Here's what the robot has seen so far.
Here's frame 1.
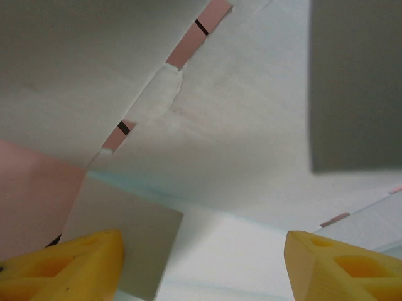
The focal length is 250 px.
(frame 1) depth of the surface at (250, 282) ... 15.8 centimeters
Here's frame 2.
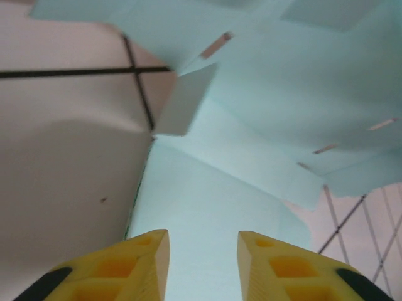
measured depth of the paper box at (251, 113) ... 19.3 centimeters
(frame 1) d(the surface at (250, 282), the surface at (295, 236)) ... 9.2 centimeters
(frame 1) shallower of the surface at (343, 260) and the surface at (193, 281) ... the surface at (343, 260)
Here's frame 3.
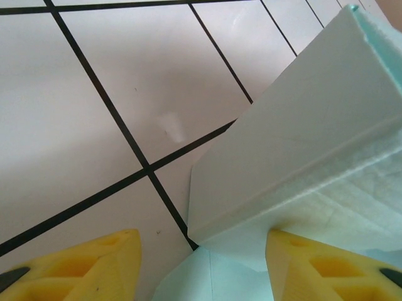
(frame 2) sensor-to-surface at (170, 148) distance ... 16.1 centimeters
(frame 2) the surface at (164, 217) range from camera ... 15.0 centimeters
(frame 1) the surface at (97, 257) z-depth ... 7.3 centimeters
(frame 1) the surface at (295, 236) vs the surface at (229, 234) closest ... the surface at (295, 236)
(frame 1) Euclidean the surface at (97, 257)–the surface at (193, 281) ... 8.0 centimeters
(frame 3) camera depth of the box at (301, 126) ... 7.1 centimeters
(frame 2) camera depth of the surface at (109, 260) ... 7.0 centimeters
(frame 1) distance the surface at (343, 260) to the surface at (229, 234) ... 8.6 centimeters
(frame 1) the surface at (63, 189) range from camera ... 12.2 centimeters
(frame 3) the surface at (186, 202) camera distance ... 13.3 centimeters
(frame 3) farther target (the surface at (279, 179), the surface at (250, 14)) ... the surface at (250, 14)
